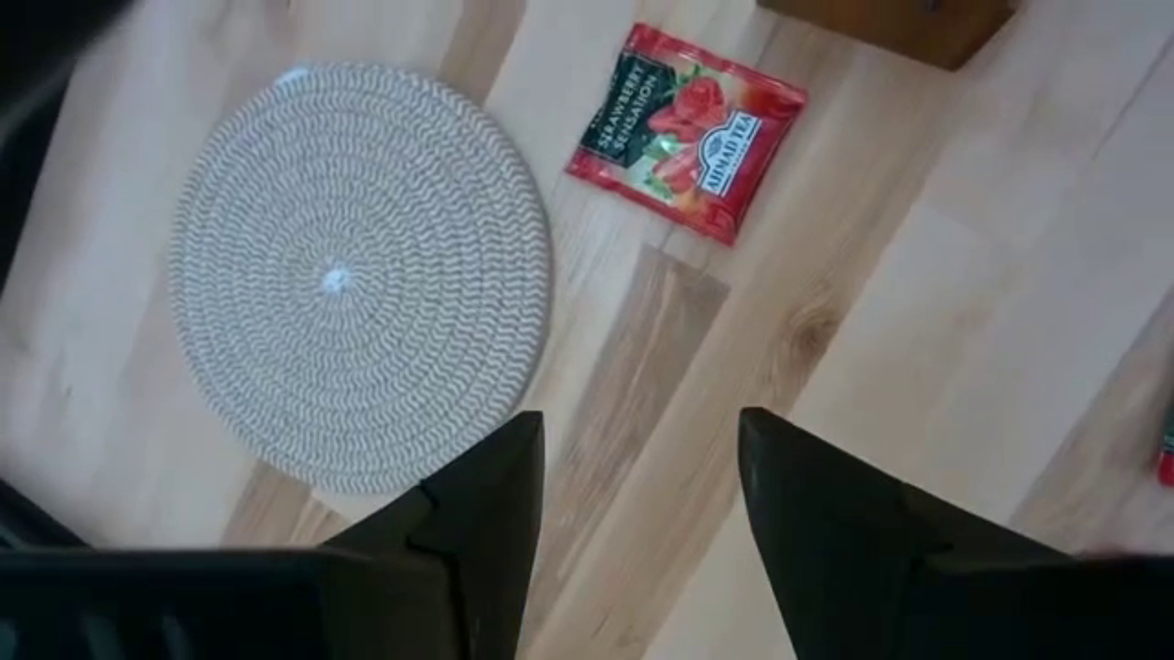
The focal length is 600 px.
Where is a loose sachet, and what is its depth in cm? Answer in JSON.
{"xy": [688, 129], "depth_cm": 23.3}
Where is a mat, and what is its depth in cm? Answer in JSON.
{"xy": [358, 275], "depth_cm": 26.9}
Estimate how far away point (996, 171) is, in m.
0.213
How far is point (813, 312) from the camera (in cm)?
23.1
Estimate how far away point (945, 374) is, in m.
0.221
